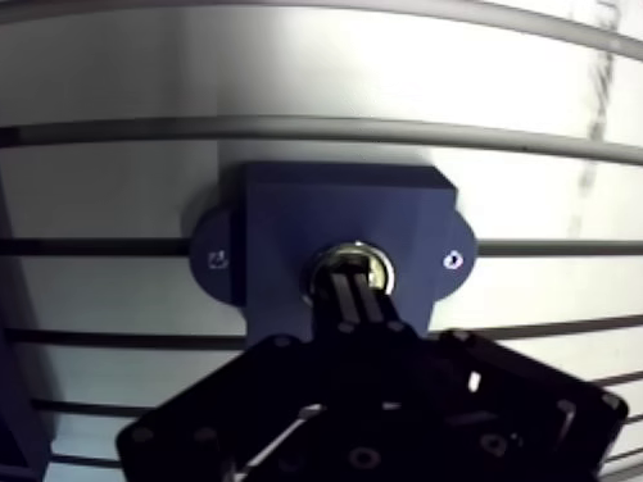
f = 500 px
Query: In the actual world, point column 421, row 149 is how far from point column 157, row 87?
A. 10.2 centimeters
B. 4.9 centimeters
Result: A
Query: In the actual world, point column 231, row 305 is how far from point column 270, row 160?
A. 6.1 centimeters
B. 50.2 centimeters
C. 24.9 centimeters
D. 12.4 centimeters
Result: A
Query: In the actual world, point column 408, row 96 is how far from point column 542, row 194?
A. 7.9 centimeters
B. 4.8 centimeters
Result: A
